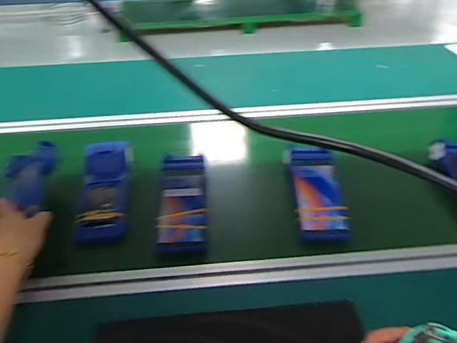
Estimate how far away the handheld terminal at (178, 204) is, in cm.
73.9
